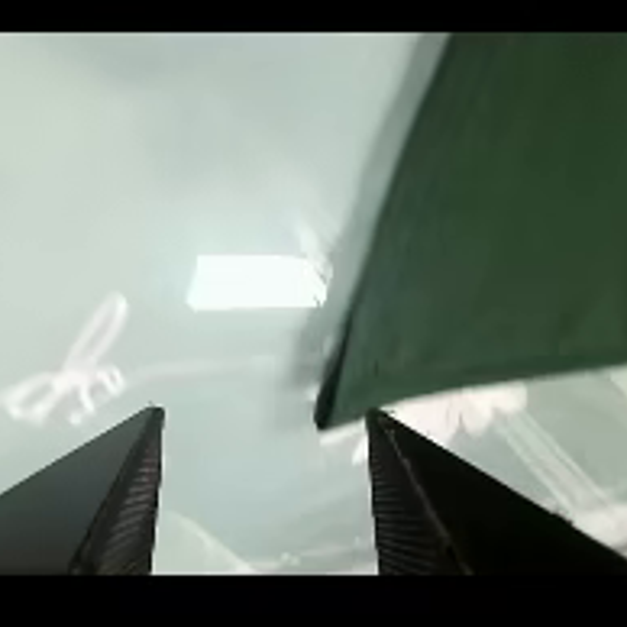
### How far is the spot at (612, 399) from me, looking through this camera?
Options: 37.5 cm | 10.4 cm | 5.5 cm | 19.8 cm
37.5 cm

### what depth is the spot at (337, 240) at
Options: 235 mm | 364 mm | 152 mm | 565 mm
235 mm

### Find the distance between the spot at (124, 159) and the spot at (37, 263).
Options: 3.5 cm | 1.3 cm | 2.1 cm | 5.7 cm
3.5 cm

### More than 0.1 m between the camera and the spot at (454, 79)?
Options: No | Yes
Yes

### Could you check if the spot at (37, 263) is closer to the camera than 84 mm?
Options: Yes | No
No

